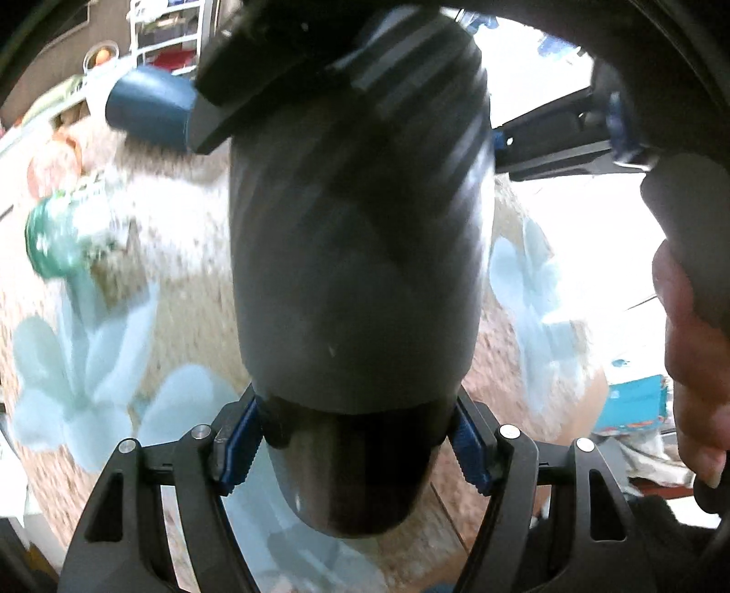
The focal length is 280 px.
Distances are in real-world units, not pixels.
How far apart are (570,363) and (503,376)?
14.3 centimetres

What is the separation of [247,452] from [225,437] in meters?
0.011

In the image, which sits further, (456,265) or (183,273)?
(183,273)

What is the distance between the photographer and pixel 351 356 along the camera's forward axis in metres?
0.058

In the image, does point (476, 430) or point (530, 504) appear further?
point (476, 430)

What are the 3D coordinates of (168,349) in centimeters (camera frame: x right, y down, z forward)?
(-13.0, 3.1, 15.6)

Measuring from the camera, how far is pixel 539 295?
0.965 ft

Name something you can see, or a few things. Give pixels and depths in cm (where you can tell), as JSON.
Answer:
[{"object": "beige counter", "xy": [183, 219], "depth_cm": 18.7}, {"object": "blue cylinder", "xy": [151, 105]}, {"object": "tall dark grey cup", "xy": [361, 256], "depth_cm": 5.2}]

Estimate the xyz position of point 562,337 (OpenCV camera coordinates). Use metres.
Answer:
(0.260, 0.044, 0.289)

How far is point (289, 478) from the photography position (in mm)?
87

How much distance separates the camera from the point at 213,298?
0.585 ft

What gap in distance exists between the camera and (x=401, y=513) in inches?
3.51

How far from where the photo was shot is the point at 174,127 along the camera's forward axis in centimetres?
15.4

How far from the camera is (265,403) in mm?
76

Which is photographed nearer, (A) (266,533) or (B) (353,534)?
(B) (353,534)

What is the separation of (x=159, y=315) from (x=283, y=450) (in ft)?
0.480

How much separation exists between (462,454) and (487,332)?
191 millimetres

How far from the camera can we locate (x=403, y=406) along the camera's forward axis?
0.212ft
